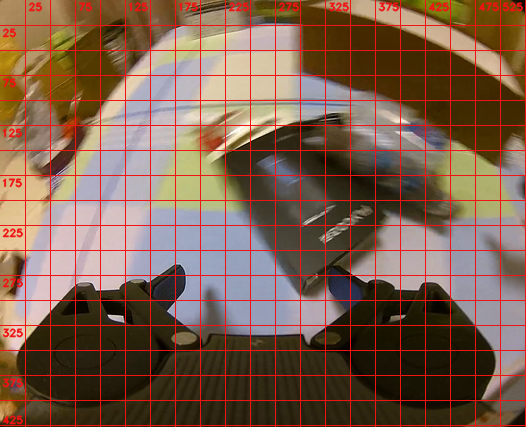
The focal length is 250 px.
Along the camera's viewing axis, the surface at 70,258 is 216 mm out.
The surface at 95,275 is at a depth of 203 mm.
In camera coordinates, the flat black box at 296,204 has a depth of 173 mm.
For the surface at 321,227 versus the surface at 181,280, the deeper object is the surface at 321,227.
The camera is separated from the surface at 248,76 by 350 mm.
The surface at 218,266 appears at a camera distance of 200 mm.
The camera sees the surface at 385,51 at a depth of 228 mm.
